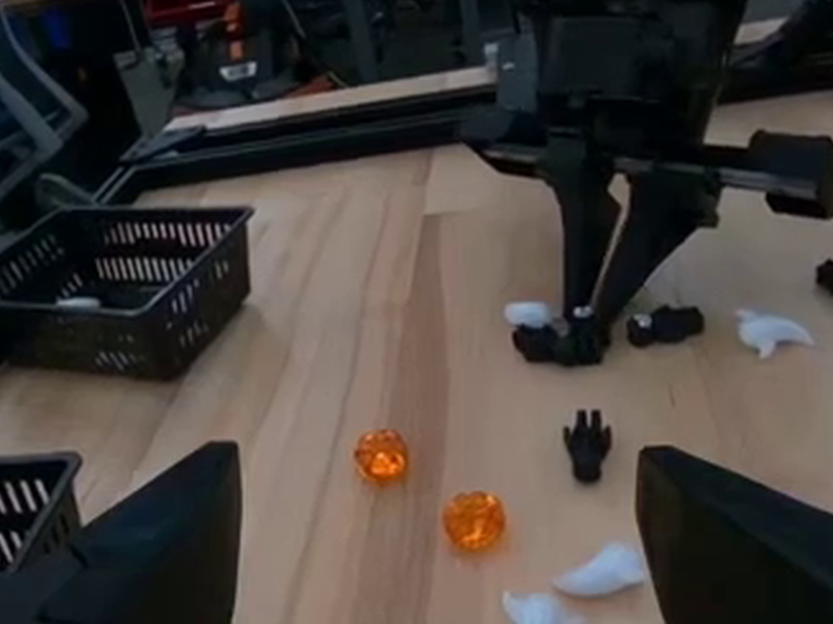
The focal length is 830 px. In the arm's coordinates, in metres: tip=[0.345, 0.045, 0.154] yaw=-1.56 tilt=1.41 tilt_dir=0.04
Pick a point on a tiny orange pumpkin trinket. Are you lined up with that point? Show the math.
Tiny orange pumpkin trinket: pixel (379, 451)
Where the gripper would land if lowered vertically: below the image
Error right in the image ≈ -0.049 m
Error up in the image ≈ 0.196 m
Image right, in the arm's axes = (cos(yaw), sin(yaw)) = (cos(-1.56), sin(-1.56)) = (0.011, -1.000)
Image up, in the arm's axes = (-sin(yaw), cos(yaw)) = (1.000, 0.011)
Move = error right × image right + error up × image up = -0.049 × (0.011, -1.000) + 0.196 × (1.000, 0.011) = (0.195, 0.051) m
New position = tip + move = (0.345, 0.045) + (0.195, 0.051) = (0.540, 0.096) m
Length of the move = √(0.195² + 0.051²) = 0.202 m
Lined up (within 0.02 m)? 0.202 ≥ 0.02, so no
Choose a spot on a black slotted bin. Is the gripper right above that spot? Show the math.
Black slotted bin: pixel (157, 259)
Where the gripper would land if lowered vertically: below the image
Error right in the image ≈ -0.190 m
Error up in the image ≈ 0.389 m
Image right, in the arm's axes = (cos(yaw), sin(yaw)) = (cos(-1.56), sin(-1.56)) = (0.011, -1.000)
Image up, in the arm's axes = (-sin(yaw), cos(yaw)) = (1.000, 0.011)
Move = error right × image right + error up × image up = -0.190 × (0.011, -1.000) + 0.389 × (1.000, 0.011) = (0.387, 0.194) m
New position = tip + move = (0.345, 0.045) + (0.387, 0.194) = (0.732, 0.239) m
Length of the move = √(0.387² + 0.194²) = 0.433 m
Lined up (within 0.02 m)? 0.433 ≥ 0.02, so no
